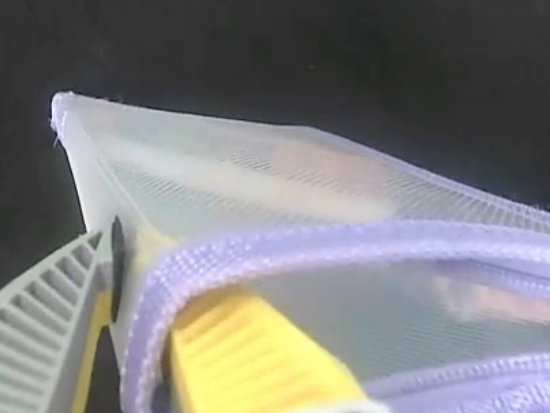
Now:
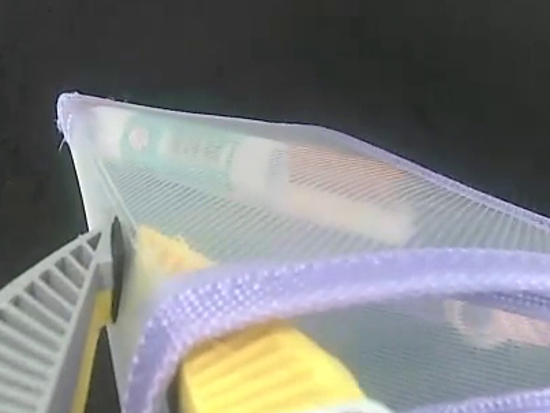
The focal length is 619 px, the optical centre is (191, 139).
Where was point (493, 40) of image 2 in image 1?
out of view
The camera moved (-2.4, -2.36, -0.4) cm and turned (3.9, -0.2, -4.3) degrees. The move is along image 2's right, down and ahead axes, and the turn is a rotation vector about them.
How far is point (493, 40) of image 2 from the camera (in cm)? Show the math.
Match in image 1: out of view, so can't triangulate
Estimated depth ≈ 34.0 cm
